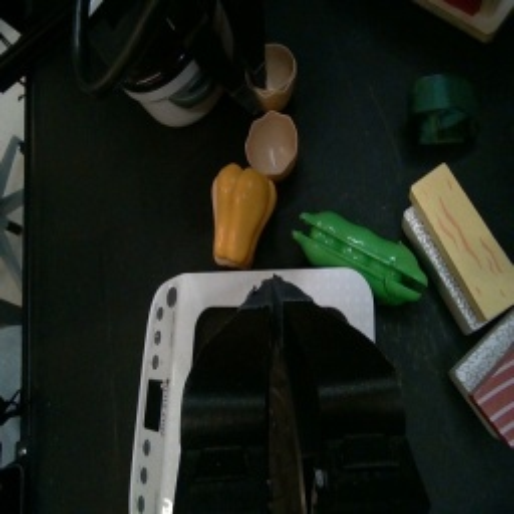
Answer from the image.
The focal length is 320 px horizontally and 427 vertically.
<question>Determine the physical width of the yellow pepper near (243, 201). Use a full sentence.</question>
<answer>To fit around the yellow pepper near (243, 201), the fingers should spread 4.0 cm.</answer>
